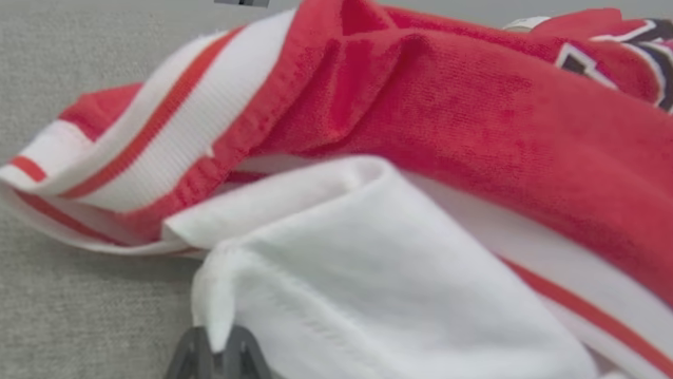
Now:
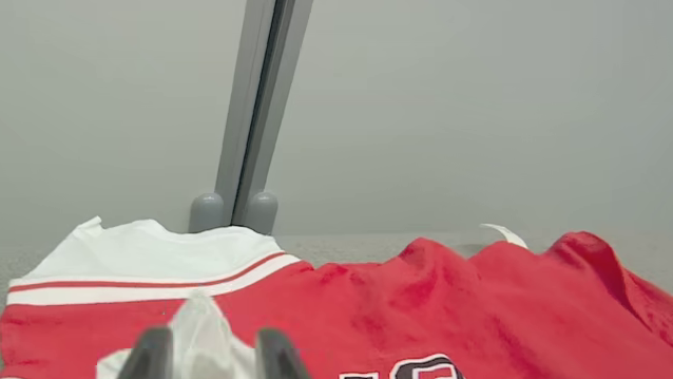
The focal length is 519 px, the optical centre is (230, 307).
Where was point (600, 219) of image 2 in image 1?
hidden
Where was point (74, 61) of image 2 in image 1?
out of view
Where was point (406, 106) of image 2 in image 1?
out of view
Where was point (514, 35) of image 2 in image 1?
out of view
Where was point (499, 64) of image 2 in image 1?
out of view
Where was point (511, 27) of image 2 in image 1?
out of view
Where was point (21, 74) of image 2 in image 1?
out of view
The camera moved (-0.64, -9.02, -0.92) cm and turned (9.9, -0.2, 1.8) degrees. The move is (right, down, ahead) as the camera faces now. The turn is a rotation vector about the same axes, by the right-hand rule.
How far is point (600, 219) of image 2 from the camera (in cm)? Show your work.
In image 1: hidden, so can't triangulate
Depth ≈ 82.7 cm
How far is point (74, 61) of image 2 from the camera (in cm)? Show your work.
In image 1: out of view, so can't triangulate
Depth ≈ 47.6 cm
